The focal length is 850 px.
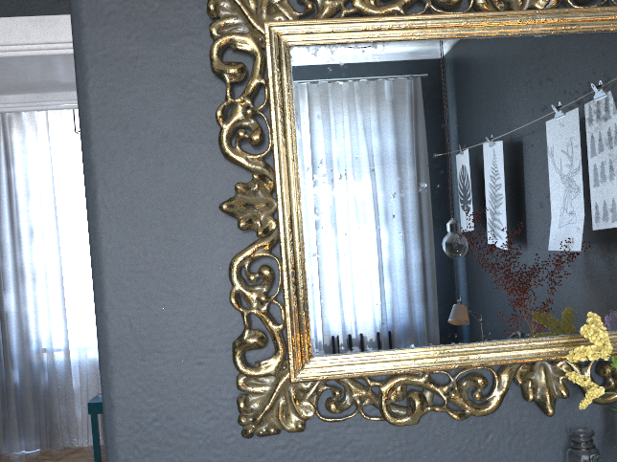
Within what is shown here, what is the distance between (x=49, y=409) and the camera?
700 cm

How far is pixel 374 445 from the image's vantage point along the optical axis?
1448 mm

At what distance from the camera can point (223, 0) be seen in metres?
1.42

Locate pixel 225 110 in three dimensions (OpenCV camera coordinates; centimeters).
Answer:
(-14, -20, 144)

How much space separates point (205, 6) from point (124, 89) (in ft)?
0.64

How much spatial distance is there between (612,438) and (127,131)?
99 cm

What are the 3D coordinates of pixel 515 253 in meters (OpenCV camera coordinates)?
(0.36, 0.04, 1.44)

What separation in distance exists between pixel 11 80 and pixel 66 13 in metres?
0.72

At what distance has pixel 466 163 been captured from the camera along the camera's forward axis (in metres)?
1.44

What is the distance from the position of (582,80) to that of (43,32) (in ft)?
5.44

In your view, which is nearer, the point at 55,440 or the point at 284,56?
the point at 284,56

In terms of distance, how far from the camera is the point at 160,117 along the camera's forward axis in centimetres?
144

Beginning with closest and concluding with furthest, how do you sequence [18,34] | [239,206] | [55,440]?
1. [239,206]
2. [18,34]
3. [55,440]

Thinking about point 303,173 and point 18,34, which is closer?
point 303,173

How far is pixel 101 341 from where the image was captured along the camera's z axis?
1.43 m

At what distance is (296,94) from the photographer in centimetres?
143

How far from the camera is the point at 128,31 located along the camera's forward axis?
4.71ft

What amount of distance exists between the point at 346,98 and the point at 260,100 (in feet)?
0.48

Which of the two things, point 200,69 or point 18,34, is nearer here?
point 200,69

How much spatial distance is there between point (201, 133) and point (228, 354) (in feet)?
1.23

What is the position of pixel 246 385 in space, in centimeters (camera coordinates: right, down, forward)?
(-10, 26, 141)

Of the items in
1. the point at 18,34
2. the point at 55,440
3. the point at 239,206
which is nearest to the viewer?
the point at 239,206

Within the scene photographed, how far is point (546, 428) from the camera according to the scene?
1.46 meters
